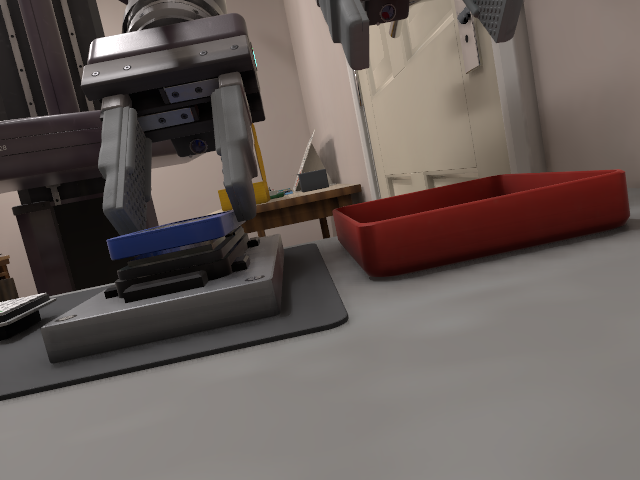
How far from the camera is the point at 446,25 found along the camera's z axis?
0.60 meters

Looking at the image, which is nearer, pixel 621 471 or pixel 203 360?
pixel 621 471

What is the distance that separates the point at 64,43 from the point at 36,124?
325 mm

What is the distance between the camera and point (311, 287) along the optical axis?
207 millimetres

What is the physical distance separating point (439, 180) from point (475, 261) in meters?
0.61

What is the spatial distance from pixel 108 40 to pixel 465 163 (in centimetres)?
46.9

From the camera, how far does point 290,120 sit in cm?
353.5

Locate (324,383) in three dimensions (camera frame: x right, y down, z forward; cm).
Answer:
(0.1, 3.4, 11.3)

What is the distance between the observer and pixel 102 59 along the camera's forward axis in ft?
0.90

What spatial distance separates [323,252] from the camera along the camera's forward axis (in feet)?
1.01

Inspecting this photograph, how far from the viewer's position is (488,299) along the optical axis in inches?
5.90

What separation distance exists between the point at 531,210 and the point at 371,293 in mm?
78

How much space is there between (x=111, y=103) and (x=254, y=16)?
3.54 m

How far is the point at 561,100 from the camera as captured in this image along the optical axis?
0.39 meters

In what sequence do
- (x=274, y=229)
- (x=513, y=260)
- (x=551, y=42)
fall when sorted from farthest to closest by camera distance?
1. (x=274, y=229)
2. (x=551, y=42)
3. (x=513, y=260)

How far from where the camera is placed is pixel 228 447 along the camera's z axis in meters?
0.09

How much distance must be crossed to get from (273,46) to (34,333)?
355.2cm

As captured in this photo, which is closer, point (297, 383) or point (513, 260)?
point (297, 383)

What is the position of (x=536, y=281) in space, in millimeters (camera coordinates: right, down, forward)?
(72, 14, 158)

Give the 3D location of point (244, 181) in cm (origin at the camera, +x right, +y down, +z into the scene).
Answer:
(-3.6, -2.8, 22.5)

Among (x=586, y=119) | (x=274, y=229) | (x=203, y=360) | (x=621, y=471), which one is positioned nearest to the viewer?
(x=621, y=471)

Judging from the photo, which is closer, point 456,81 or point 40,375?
point 40,375

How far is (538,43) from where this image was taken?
40.3 centimetres
